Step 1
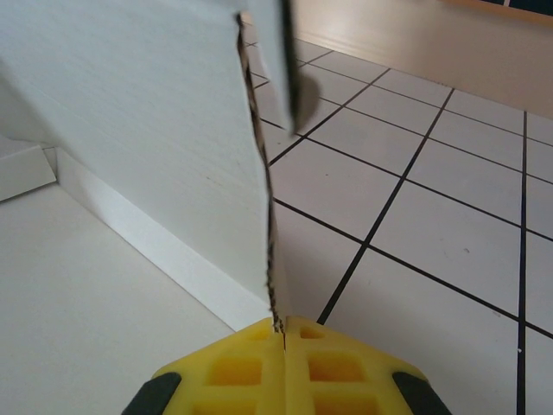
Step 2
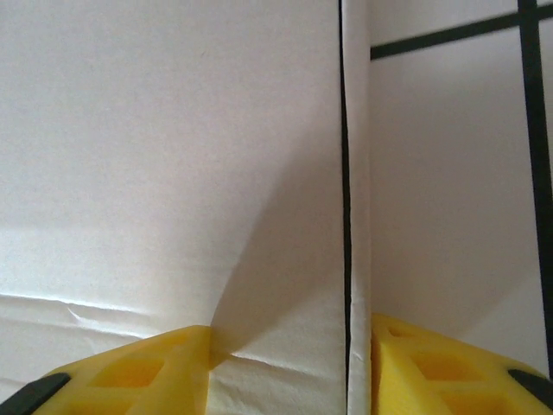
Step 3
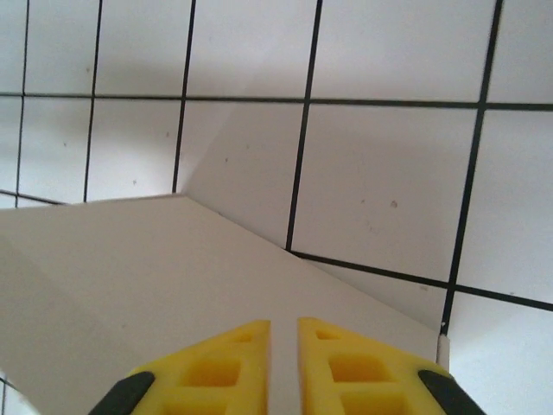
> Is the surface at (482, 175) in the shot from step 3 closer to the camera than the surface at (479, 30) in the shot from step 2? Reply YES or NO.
NO
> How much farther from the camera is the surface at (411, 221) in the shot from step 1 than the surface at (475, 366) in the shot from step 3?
0.069 m
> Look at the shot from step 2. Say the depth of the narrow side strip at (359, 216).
0.090 m
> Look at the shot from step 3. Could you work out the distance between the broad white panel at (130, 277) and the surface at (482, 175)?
0.182 m
